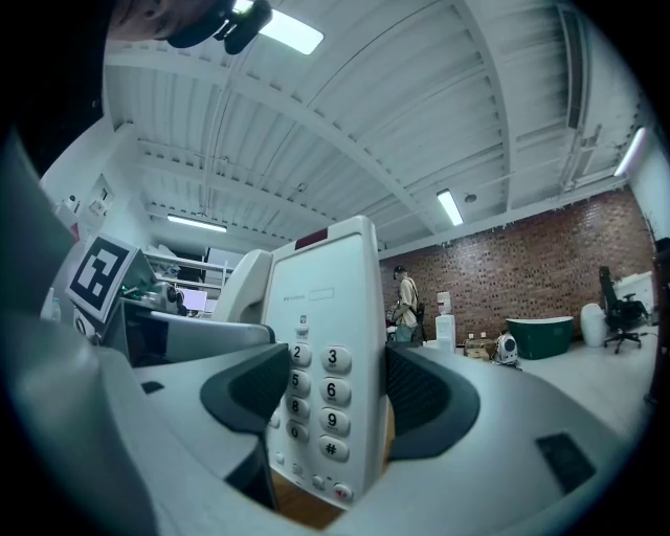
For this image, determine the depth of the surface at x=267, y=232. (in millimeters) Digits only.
3621
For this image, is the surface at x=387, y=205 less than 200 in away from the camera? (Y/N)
Y
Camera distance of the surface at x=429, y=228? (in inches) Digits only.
119
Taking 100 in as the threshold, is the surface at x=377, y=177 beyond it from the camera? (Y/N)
N
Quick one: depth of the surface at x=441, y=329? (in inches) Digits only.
95
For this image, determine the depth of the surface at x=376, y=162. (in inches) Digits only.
68
